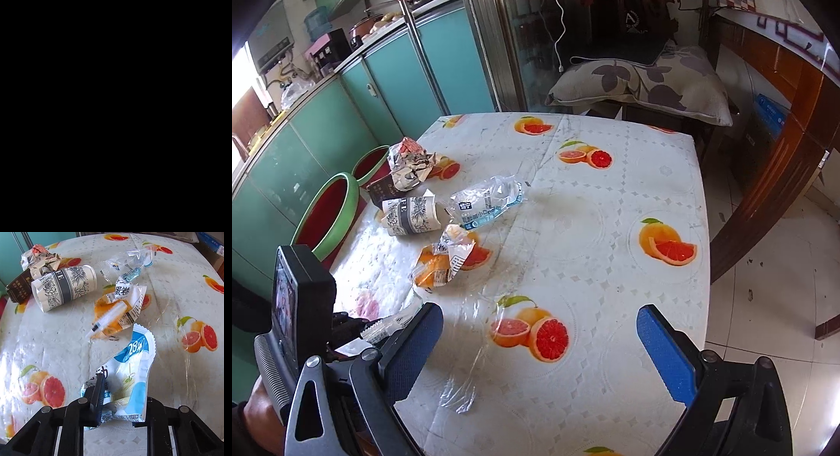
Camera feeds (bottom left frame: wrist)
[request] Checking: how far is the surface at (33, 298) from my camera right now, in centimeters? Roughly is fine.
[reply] 18
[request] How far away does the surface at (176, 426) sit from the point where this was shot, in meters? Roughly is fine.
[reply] 0.05
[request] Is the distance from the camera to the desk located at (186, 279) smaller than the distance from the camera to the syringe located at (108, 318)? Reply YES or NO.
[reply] NO.
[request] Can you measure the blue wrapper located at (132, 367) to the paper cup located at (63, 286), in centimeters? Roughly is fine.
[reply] 13
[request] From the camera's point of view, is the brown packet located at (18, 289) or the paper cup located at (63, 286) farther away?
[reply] brown packet
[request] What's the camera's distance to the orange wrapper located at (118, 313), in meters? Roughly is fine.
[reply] 0.13
